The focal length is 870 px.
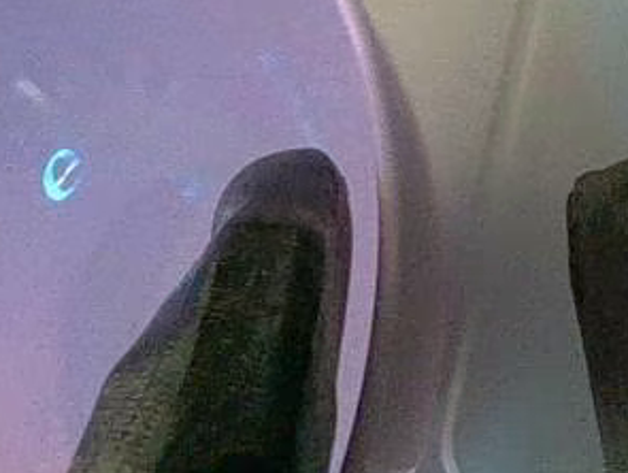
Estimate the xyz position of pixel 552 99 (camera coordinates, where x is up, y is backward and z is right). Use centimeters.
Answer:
(2.5, -15.0, 4.2)

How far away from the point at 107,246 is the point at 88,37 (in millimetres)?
43

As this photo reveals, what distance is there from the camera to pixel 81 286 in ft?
0.596

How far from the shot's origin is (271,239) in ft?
0.249

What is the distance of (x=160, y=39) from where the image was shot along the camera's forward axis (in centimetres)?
16.1

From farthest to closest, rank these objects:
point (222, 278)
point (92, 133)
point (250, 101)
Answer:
point (92, 133) → point (250, 101) → point (222, 278)

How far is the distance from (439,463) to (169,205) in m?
0.074

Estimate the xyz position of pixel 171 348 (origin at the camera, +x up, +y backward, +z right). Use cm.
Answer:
(-0.8, -6.7, -1.1)

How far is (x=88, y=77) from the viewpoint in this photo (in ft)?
0.571

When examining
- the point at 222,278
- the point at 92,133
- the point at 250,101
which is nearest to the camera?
the point at 222,278

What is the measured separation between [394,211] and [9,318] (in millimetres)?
121

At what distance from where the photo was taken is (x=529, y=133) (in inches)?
5.93

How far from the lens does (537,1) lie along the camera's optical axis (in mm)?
162

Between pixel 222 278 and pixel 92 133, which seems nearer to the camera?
pixel 222 278

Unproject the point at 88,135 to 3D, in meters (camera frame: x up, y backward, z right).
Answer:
(0.021, -0.179, -0.047)

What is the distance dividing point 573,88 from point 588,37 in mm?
10

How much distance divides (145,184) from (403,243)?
9.7 cm

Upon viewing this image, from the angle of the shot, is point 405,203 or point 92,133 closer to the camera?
point 405,203

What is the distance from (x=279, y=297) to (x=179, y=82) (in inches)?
4.06

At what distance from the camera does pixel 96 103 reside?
176 millimetres

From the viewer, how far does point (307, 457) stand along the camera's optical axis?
6.6 cm

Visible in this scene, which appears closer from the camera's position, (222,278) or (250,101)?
(222,278)

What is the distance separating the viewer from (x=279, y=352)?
67mm
